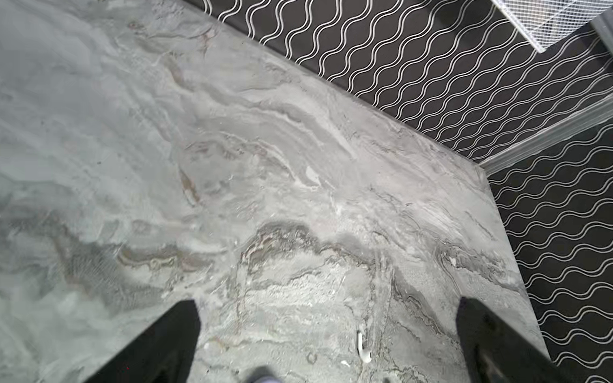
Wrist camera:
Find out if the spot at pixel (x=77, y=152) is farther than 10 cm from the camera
yes
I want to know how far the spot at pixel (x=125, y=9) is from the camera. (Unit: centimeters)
38.8 cm
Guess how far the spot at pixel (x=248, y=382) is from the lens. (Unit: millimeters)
311 mm
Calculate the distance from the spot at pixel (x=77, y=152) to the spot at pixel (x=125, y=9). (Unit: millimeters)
222 mm
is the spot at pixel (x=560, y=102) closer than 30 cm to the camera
no
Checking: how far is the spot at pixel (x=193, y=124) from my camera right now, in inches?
14.9 in
